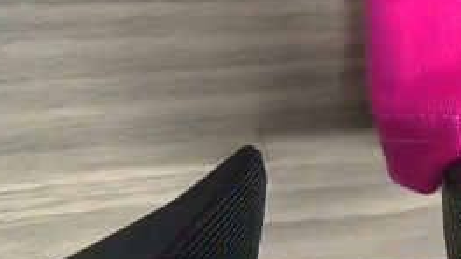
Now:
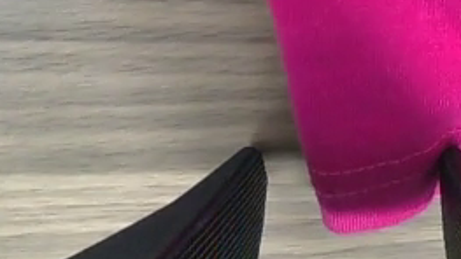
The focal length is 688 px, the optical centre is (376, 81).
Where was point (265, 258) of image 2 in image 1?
[340, 221]
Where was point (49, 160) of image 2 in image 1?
[135, 129]
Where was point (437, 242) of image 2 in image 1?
out of view
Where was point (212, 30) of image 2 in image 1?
out of view
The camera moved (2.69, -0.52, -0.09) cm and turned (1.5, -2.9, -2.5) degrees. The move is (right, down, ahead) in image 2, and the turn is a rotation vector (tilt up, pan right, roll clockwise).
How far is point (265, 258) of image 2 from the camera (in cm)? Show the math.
In image 1: (340, 221)
Lens distortion: small
With the camera's turn undone = (340, 221) rotated by (-1.5, 2.9, 2.5) degrees = (368, 239)
Parallax in x = 368 - 265 = 103 px
Pixels from centre = 368 - 376 = -8 px
Depth = (focal length * move right - pixels from centre * move ahead) / parallax = (688 * 2.69 - (-8) * (-0.09)) / 103 = (1850.72 - 0.72) / 103 = 1850 / 103 = 18.0 cm
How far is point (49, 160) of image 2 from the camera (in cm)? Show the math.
In image 1: (135, 129)
Lens distortion: small
With the camera's turn undone = (135, 129) rotated by (-1.5, 2.9, 2.5) degrees = (171, 137)
Parallax in x = 171 - 49 = 122 px
Pixels from centre = 171 - 376 = -205 px
Depth = (focal length * move right - pixels from centre * move ahead) / parallax = (688 * 2.69 - (-205) * (-0.09)) / 122 = (1850.72 - 18.45) / 122 = 1832.27 / 122 = 15.0 cm
